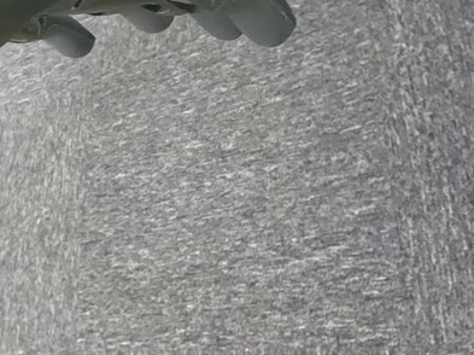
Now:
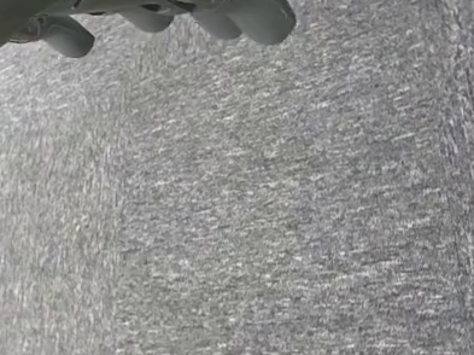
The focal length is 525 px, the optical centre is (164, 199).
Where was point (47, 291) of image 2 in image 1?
[8, 284]
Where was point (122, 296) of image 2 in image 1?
[83, 286]
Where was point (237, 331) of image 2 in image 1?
[194, 317]
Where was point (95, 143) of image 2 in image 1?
[57, 136]
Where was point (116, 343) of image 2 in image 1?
[77, 333]
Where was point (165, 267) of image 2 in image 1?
[126, 257]
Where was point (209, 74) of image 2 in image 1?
[168, 69]
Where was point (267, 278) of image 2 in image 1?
[223, 265]
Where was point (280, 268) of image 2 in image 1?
[236, 255]
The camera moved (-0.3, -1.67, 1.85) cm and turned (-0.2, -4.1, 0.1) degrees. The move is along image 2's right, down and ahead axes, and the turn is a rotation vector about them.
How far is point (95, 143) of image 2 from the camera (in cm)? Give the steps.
Match in image 1: (57, 136)
Lens distortion: small
Without the rotation = (57, 136) rotated by (0.2, 4.1, -0.1) degrees = (95, 135)
Shift in y = 135 - 143 = -8 px, too small to triangulate
Depth by eye ≈ 95.3 cm
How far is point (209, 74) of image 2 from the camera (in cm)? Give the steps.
Match in image 1: (168, 69)
Lens distortion: small
Without the rotation = (168, 69) rotated by (0.2, 4.1, -0.1) degrees = (205, 67)
Shift in y = 67 - 74 = -7 px, too small to triangulate
Depth by eye ≈ 82.5 cm
